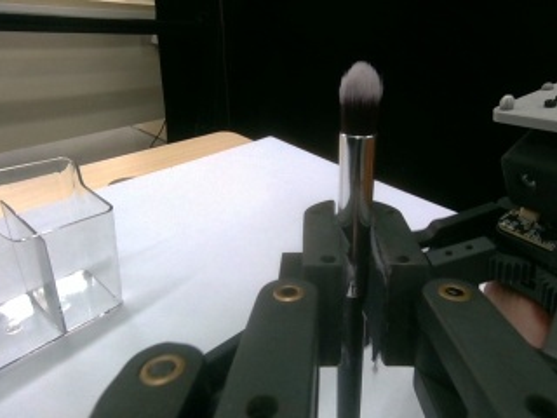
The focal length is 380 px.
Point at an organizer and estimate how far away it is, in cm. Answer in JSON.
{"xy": [32, 281], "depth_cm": 21.8}
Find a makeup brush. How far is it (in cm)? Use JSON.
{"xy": [361, 89], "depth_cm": 8.1}
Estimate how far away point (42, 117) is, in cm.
136.2
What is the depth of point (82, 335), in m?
0.257
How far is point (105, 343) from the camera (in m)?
0.255
